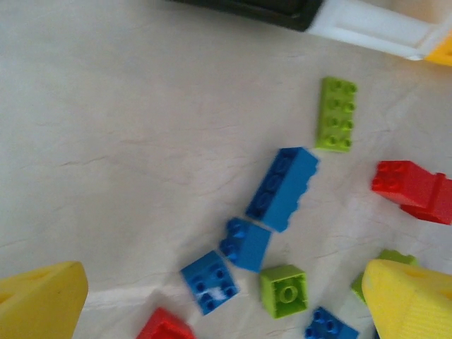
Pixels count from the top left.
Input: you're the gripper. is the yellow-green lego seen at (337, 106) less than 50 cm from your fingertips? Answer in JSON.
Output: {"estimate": true}
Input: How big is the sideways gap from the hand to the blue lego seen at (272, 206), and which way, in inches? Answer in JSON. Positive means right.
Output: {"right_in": 1.4}
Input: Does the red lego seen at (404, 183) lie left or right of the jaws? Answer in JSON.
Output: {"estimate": "right"}
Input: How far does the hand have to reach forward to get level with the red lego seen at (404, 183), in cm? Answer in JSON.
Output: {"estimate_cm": 14.3}
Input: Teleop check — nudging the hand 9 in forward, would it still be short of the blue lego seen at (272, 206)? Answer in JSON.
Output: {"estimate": false}
